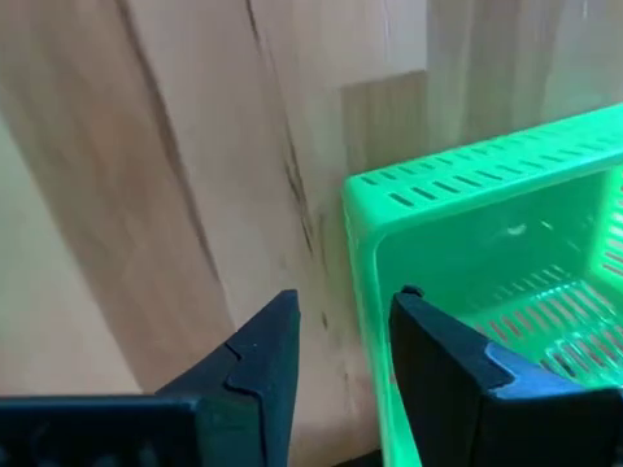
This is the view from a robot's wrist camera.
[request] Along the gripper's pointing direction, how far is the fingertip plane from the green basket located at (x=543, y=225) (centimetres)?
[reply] I'd say 8.2 centimetres.
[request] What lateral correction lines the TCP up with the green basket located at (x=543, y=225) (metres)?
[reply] Best guess: 0.095 metres to the right.
